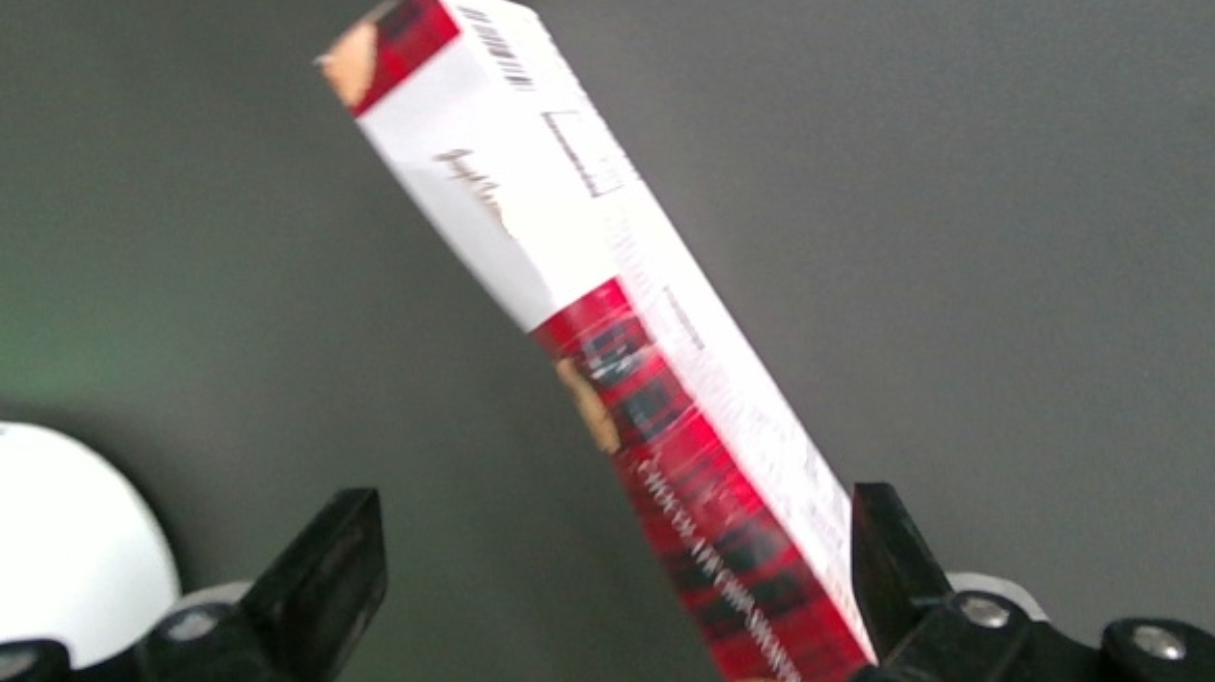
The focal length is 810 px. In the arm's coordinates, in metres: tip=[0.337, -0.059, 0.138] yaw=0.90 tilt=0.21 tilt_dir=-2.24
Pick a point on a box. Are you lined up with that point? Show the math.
Box: pixel (604, 367)
Spot straight below the gripper: (651, 415)
Error right in the picture ≈ -0.012 m
Error up in the picture ≈ 0.012 m
Picture right, in the arm's axes = (cos(yaw), sin(yaw)) = (cos(0.90), sin(0.90)) = (0.622, 0.783)
Picture up, in the arm's axes = (-sin(yaw), cos(yaw)) = (-0.783, 0.622)
Move = error right * picture right + error up * picture up = -0.012 * (0.622, 0.783) + 0.012 * (-0.783, 0.622) = (-0.017, -0.002) m
New position = tip + move = (0.337, -0.059) + (-0.017, -0.002) = (0.320, -0.061) m
Distance to move = sqrt((-0.017)^2 + (-0.002)^2) = 0.017 m
Lined up (within 0.02 m)? 0.017 < 0.02, so yes
